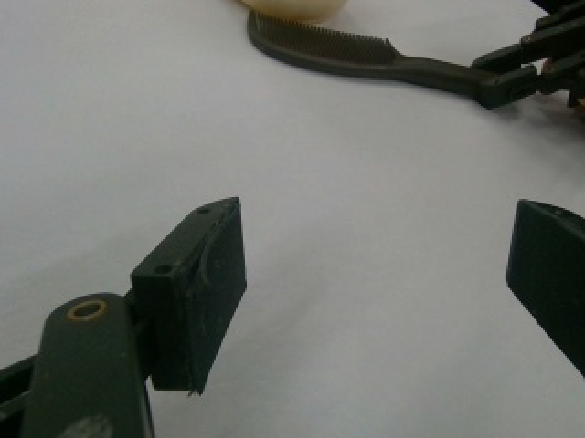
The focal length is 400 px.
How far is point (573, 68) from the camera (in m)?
0.275
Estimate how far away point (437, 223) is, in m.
0.216
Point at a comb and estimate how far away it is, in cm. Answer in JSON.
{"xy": [313, 48], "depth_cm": 25.9}
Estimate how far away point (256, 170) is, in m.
0.193
